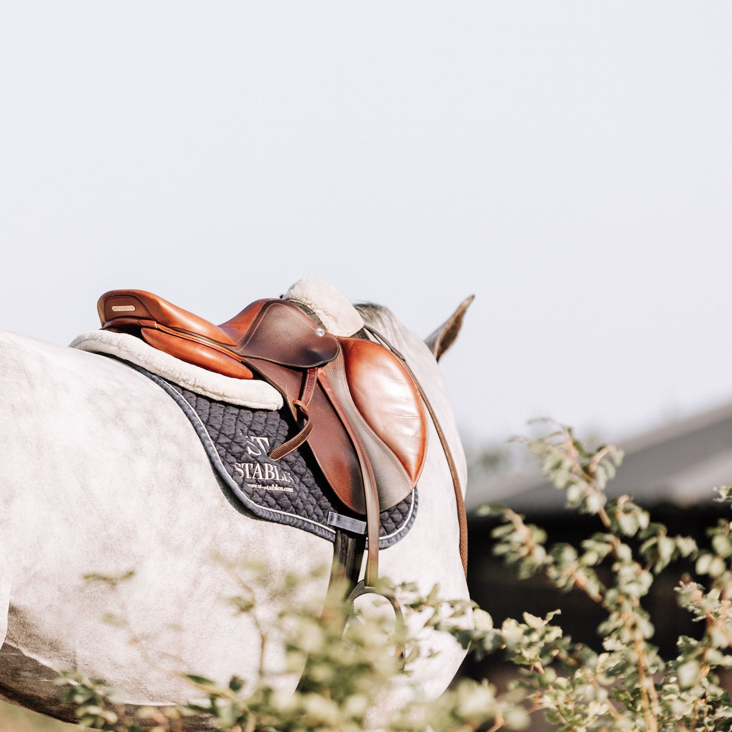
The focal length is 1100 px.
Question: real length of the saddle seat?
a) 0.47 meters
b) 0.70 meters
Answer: a)

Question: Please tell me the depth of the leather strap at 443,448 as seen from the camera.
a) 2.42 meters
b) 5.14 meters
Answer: a)

